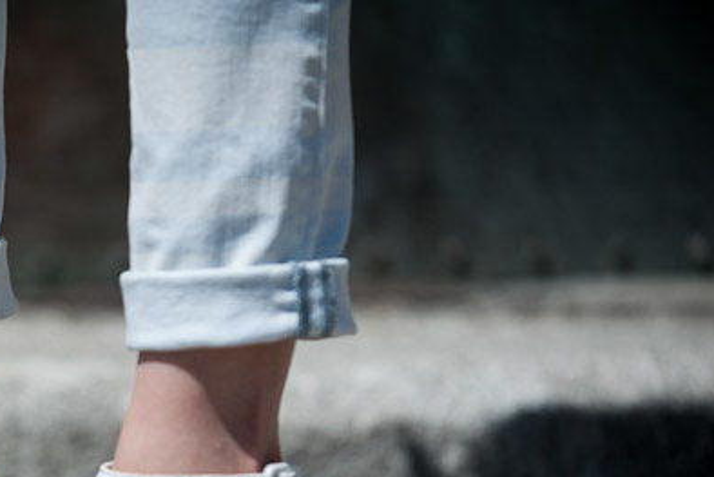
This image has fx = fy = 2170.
distance camera pixel (240, 320)
(in cm) Spell it out. Answer: ninety-five centimetres
Determine whether the rolled denim cuff near (236, 305) is located at a distance greater than 60 centimetres from the camera. Answer: yes
Please report the distance between the lens and pixel (136, 472). (in cm) Spell it out. Answer: ninety-eight centimetres
Find the depth of pixel (207, 24). (in cm) Spell it out. Answer: ninety-five centimetres
From where this photo was taken, how far away is pixel (270, 343) (cm)? Spell it out. Answer: ninety-eight centimetres
